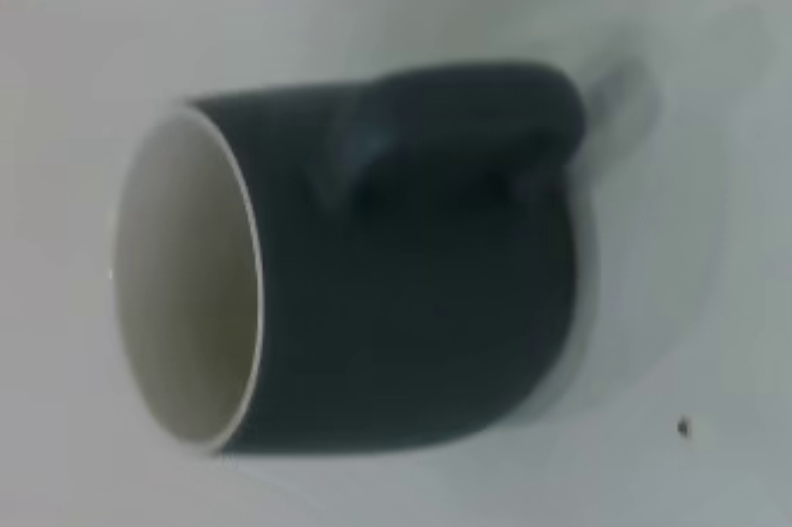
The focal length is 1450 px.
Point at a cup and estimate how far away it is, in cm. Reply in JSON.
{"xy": [344, 256], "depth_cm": 30.6}
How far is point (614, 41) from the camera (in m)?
0.34
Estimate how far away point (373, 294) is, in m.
0.31
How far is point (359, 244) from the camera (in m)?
0.31
